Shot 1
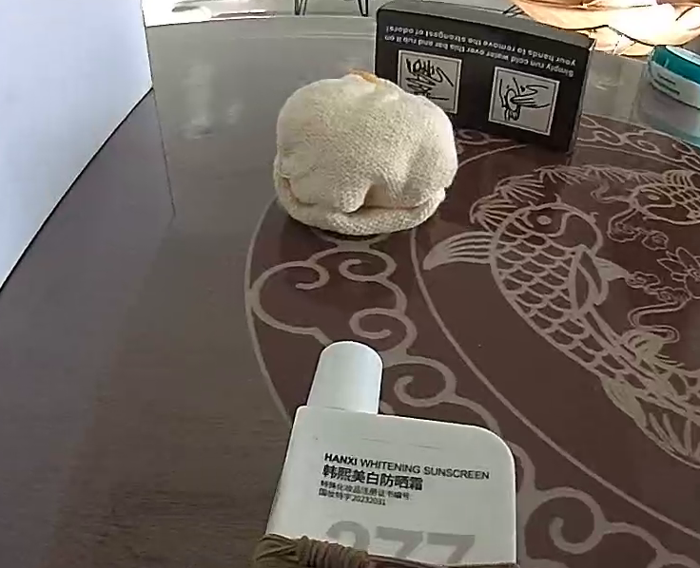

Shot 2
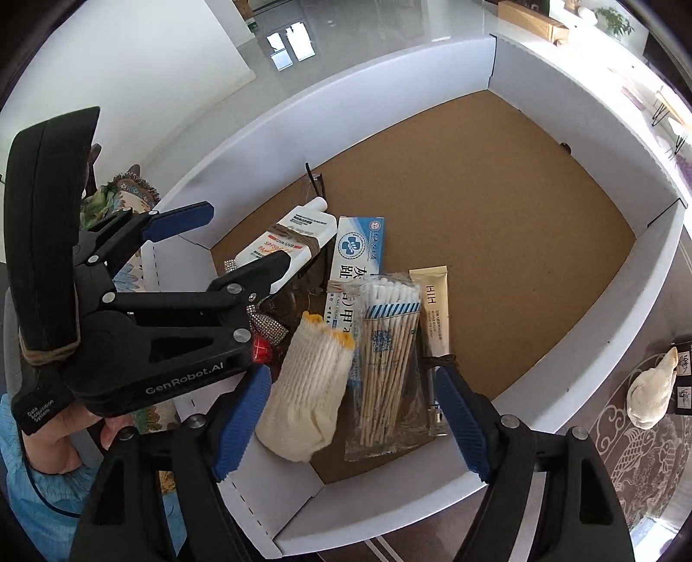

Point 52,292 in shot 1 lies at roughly 7.3 inches from the camera.
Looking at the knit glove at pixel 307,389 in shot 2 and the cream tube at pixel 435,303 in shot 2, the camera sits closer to the knit glove.
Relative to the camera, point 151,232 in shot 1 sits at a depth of 8.3 inches.
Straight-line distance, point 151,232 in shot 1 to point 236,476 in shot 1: 4.5 inches.
